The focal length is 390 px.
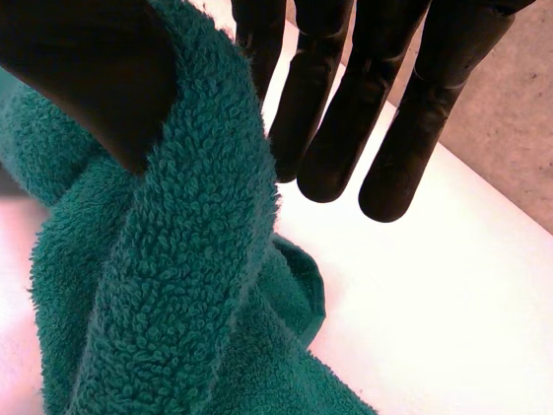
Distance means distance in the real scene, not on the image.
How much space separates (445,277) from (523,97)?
316 millimetres

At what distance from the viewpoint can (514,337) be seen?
429 mm

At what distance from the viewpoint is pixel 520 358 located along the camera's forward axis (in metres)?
0.41

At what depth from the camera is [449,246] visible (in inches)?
19.09

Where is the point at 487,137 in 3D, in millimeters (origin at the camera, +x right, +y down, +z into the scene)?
(329, -109, 611)

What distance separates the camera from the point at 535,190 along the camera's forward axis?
586 mm

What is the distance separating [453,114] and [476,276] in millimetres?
290

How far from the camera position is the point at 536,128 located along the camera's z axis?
0.57 m

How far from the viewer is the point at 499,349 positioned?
41.3cm

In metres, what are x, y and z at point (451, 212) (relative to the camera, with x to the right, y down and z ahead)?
(0.237, 0.007, 0.529)

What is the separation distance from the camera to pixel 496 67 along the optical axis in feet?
1.92

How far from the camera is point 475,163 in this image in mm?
629

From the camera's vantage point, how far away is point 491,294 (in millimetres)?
459

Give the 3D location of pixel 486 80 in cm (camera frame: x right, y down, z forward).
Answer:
(31.9, -19.3, 59.7)
